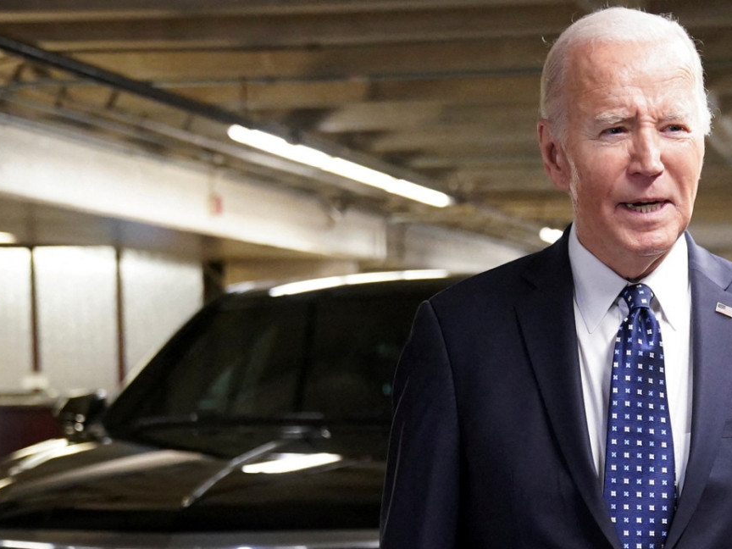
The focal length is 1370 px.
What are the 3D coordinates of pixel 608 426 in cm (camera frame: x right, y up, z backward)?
(28, -18, -159)

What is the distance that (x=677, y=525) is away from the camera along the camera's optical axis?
4.98 feet

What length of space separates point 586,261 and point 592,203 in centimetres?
10

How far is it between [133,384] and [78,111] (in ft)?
23.5

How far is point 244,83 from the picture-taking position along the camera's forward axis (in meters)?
9.14

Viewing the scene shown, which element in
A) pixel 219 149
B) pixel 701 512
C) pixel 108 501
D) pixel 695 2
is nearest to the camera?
pixel 701 512

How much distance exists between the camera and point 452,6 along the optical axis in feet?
24.9

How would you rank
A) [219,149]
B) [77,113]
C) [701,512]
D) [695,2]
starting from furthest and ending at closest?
[219,149]
[77,113]
[695,2]
[701,512]

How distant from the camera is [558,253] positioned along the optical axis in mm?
1695

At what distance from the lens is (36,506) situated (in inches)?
124

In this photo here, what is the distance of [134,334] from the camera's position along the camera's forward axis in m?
17.8

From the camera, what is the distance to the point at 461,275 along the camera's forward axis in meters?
3.87

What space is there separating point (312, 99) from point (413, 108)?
3.35ft

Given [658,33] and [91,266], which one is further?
[91,266]

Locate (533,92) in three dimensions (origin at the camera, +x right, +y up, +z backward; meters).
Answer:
(1.21, 1.32, -9.90)

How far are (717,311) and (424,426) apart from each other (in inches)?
14.7

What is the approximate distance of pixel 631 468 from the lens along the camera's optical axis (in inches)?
61.6

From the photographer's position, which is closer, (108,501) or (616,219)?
(616,219)

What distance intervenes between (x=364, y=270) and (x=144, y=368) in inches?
682

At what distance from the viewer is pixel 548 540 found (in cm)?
155

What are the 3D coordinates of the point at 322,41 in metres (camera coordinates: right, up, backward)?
(-0.26, 1.37, -8.04)

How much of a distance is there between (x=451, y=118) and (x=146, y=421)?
7.65 metres

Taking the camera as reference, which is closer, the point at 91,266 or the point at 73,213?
the point at 73,213
